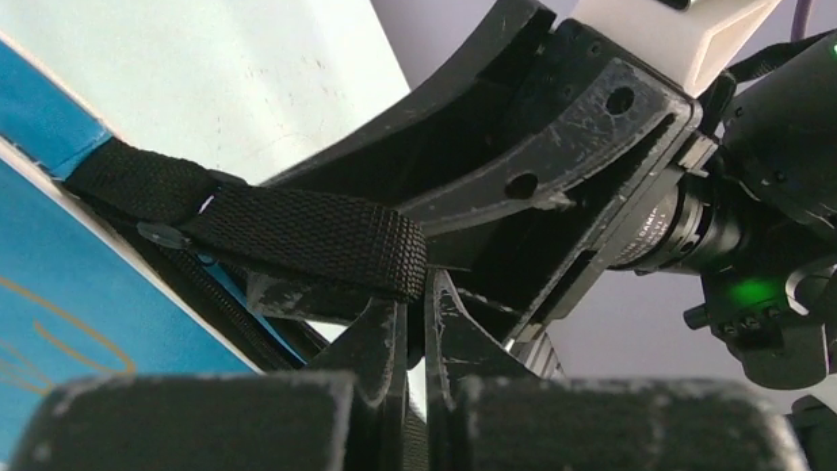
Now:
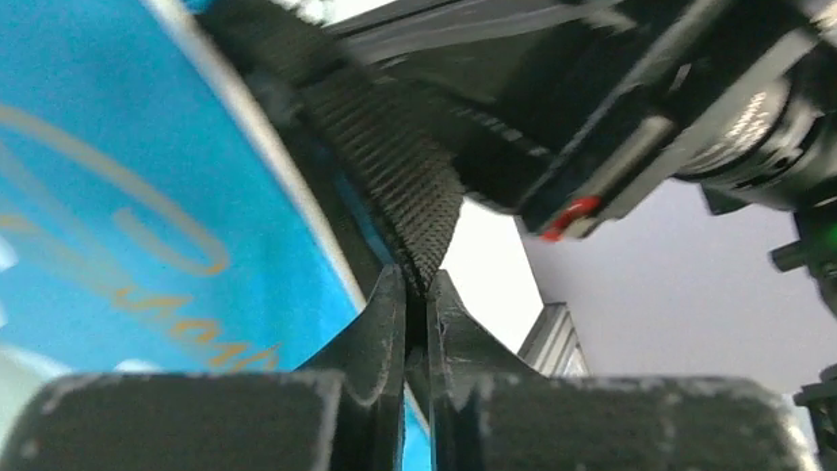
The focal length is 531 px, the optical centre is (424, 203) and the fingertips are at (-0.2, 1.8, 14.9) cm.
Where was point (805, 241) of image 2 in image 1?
[709, 303]
